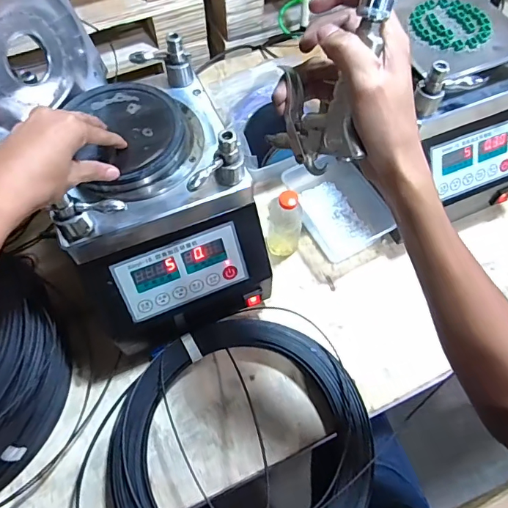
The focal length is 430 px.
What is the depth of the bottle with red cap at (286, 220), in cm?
64.9
